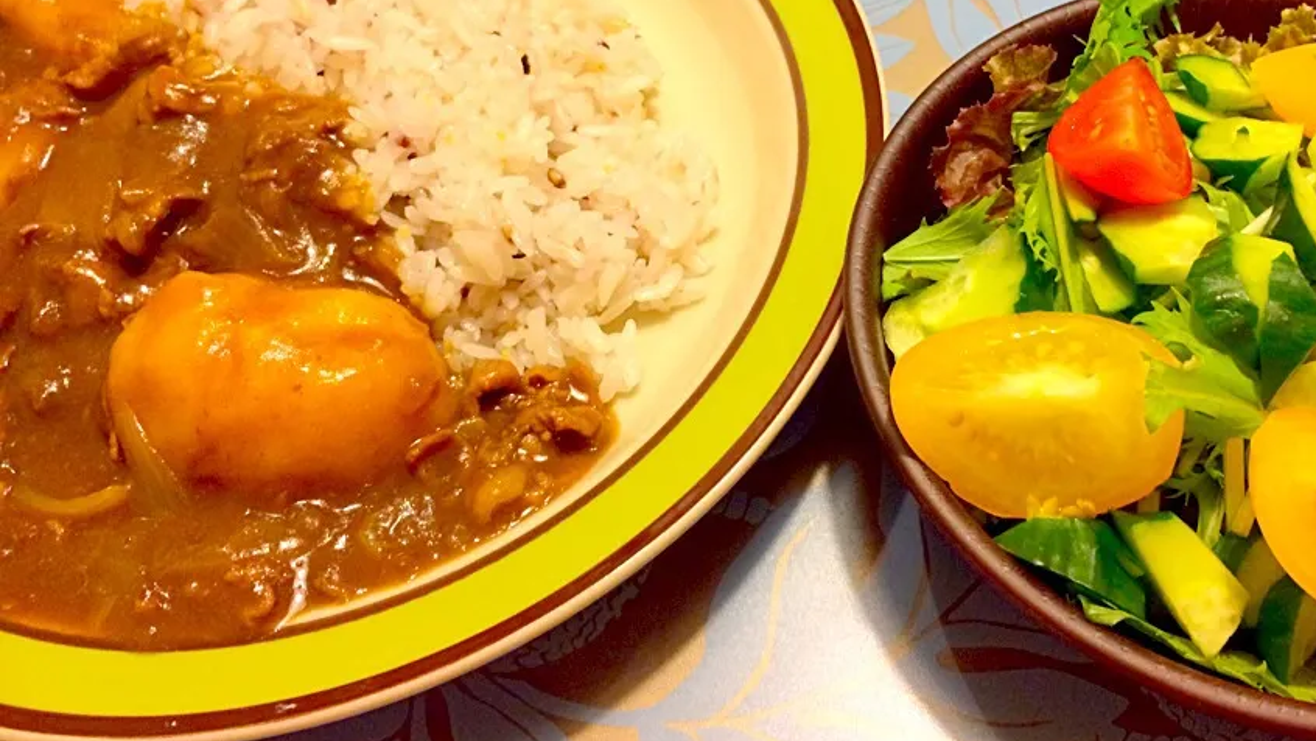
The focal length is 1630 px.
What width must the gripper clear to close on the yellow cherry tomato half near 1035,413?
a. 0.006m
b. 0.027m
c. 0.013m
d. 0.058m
b
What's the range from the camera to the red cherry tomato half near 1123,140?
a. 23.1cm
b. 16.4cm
a
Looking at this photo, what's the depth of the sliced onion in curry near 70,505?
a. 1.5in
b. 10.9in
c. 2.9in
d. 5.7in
b
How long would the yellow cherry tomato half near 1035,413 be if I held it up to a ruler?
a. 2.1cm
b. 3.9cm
b
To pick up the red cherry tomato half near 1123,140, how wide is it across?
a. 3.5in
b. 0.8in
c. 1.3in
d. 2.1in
b
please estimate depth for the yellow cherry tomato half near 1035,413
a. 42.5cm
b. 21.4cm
b
